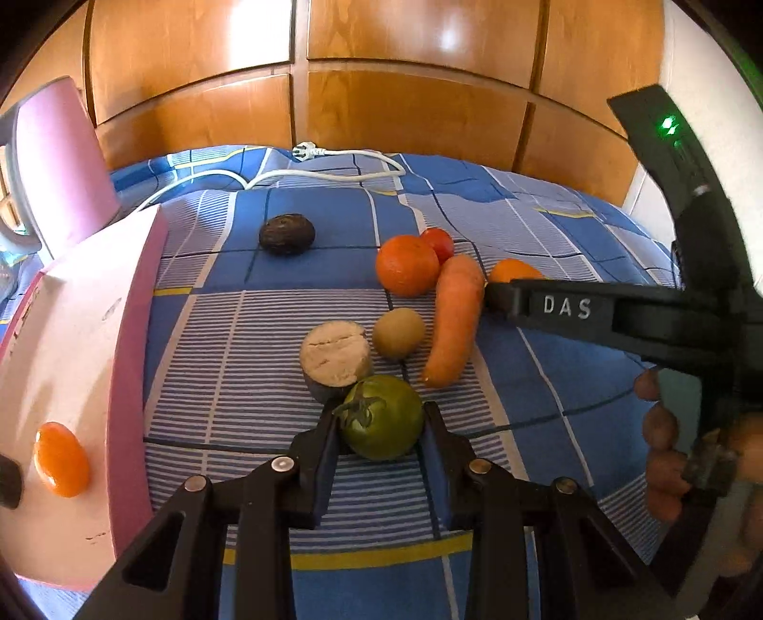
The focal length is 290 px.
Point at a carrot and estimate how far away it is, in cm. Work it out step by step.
Pixel: (462, 281)
Endpoints: (434, 319), (476, 325)
Span in the image = √((476 - 434)² + (325 - 319)²) = 42 px
True span ≈ 2.3 cm
Depth = focal length · true span / span in the image = 290 · 2.3 / 42 = 15.9 cm
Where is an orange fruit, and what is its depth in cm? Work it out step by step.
Pixel: (406, 261)
Endpoints: (376, 266), (439, 266)
Span in the image = 439 - 376 = 63 px
True span ≈ 3.9 cm
Depth = focal length · true span / span in the image = 290 · 3.9 / 63 = 18.0 cm
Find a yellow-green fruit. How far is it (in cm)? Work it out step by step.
Pixel: (401, 330)
Endpoints: (378, 352), (418, 313)
Span in the image = √((418 - 378)² + (352 - 313)²) = 56 px
True span ≈ 2.8 cm
Depth = focal length · true span / span in the image = 290 · 2.8 / 56 = 14.5 cm
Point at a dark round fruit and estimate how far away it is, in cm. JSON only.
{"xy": [290, 233], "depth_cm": 19.8}
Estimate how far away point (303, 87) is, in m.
0.307
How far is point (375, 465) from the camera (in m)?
0.111
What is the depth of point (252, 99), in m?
0.302
